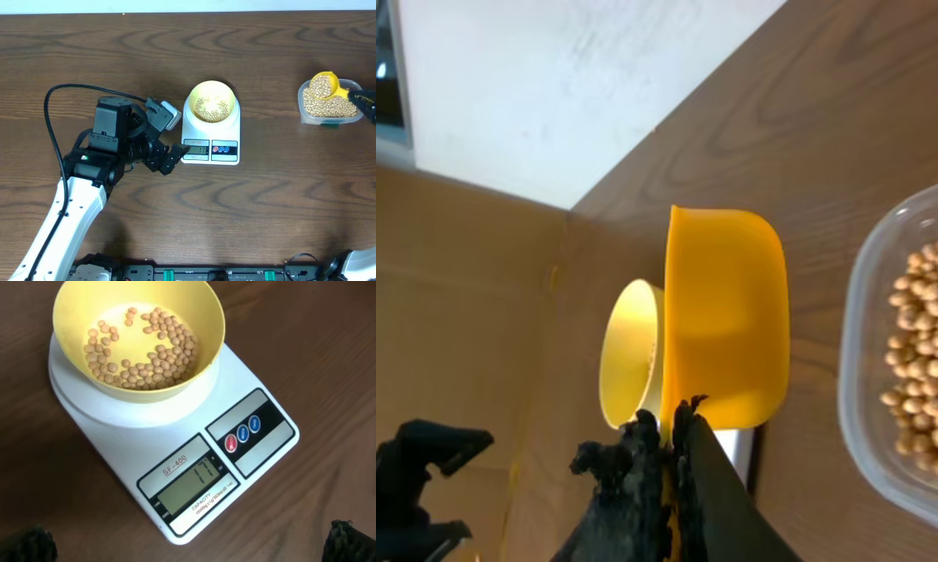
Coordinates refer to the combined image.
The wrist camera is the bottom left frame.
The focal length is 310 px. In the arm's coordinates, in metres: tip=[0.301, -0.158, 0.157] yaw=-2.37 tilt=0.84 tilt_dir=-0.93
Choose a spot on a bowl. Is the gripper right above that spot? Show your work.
Bowl: at (139, 320)
Going straight down, the gripper lands at: (161, 551)
Gap right in the image ≈ -0.030 m
Gap up in the image ≈ 0.184 m
Image right, in the arm's axes = (cos(yaw), sin(yaw)) = (cos(-2.37), sin(-2.37)) = (-0.717, -0.697)
Image up, in the arm's axes = (-sin(yaw), cos(yaw)) = (0.697, -0.717)
Move = gap right × image right + gap up × image up = -0.030 × (-0.717, -0.697) + 0.184 × (0.697, -0.717) = (0.150, -0.111) m
Target = tip + move = (0.301, -0.158) + (0.150, -0.111) = (0.451, -0.269) m
Length of the move = √(0.150² + (-0.111)²) = 0.187 m
Lined up (within 0.02 m)? 0.187 ≥ 0.02, so no
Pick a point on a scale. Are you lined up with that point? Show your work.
Scale: at (200, 462)
Going straight down, the gripper lands at: (161, 551)
Gap right in the image ≈ 0.027 m
Gap up in the image ≈ 0.069 m
Image right, in the arm's axes = (cos(yaw), sin(yaw)) = (cos(-2.37), sin(-2.37)) = (-0.717, -0.697)
Image up, in the arm's axes = (-sin(yaw), cos(yaw)) = (0.697, -0.717)
Move = gap right × image right + gap up × image up = 0.027 × (-0.717, -0.697) + 0.069 × (0.697, -0.717) = (0.029, -0.068) m
Target = tip + move = (0.301, -0.158) + (0.029, -0.068) = (0.330, -0.226) m
Length of the move = √(0.029² + (-0.068)²) = 0.074 m
Lined up (within 0.02 m)? 0.074 ≥ 0.02, so no
